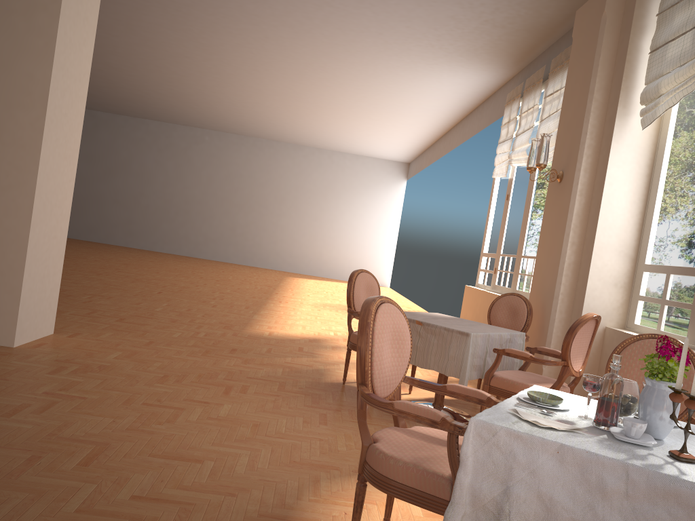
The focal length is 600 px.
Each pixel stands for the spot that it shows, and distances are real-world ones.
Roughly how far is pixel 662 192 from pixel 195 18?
273 inches

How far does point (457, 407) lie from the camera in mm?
4657

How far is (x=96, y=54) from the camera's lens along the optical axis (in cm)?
1164

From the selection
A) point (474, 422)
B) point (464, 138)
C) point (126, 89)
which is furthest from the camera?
point (126, 89)

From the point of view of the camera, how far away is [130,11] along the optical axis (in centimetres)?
881

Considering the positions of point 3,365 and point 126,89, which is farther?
point 126,89

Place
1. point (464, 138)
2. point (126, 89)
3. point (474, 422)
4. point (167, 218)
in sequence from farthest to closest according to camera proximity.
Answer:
point (167, 218) > point (126, 89) > point (464, 138) > point (474, 422)

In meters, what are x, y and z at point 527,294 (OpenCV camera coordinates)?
(2.03, 0.30, 6.77)

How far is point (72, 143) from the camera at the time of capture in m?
4.79

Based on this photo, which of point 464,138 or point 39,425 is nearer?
point 39,425

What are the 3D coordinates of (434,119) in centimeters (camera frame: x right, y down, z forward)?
(183, -310, 1260)

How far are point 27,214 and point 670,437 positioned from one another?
420cm

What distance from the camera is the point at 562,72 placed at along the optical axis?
6675 millimetres

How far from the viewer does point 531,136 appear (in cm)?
753

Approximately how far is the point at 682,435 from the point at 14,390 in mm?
3303

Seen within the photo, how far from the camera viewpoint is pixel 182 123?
18366 millimetres

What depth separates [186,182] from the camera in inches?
738

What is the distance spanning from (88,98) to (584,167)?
1538 centimetres

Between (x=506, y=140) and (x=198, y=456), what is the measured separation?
22.2 feet

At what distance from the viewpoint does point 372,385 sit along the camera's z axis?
2246mm

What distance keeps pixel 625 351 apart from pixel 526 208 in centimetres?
482

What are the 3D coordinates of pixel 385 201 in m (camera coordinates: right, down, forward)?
(1.20, -2.12, 19.10)

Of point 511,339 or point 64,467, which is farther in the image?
point 511,339
